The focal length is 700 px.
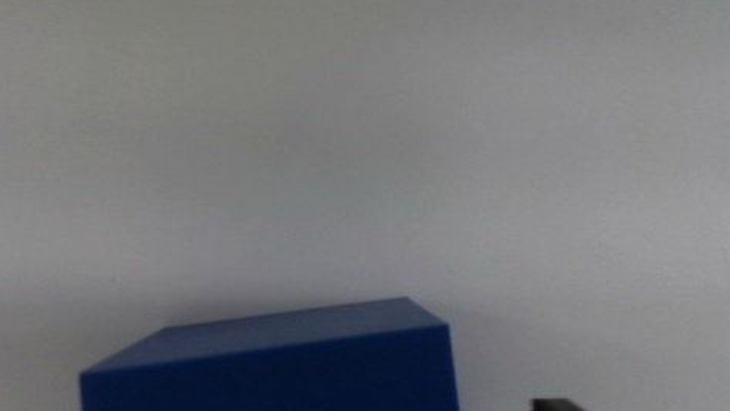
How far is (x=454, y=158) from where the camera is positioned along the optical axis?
0.151 m

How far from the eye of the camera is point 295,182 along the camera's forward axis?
153 mm

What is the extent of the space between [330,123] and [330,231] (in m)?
0.024

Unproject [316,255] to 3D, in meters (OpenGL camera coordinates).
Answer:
(-0.010, -0.011, -0.153)

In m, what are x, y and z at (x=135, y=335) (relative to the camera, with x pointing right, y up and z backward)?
(-0.050, -0.029, -0.157)

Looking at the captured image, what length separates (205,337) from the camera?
0.136 metres

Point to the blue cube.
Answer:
(276, 388)

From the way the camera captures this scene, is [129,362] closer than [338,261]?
Yes

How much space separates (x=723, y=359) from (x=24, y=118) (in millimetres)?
159

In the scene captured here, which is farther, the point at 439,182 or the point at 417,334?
the point at 439,182

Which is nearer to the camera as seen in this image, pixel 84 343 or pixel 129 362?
pixel 129 362

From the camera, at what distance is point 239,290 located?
0.508 feet

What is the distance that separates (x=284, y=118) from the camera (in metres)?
0.152

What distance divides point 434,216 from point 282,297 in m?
0.038

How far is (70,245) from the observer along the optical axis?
0.155 m

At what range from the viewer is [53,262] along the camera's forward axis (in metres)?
0.155

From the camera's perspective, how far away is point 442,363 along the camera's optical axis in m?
0.121

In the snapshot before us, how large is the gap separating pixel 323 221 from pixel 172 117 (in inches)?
1.56
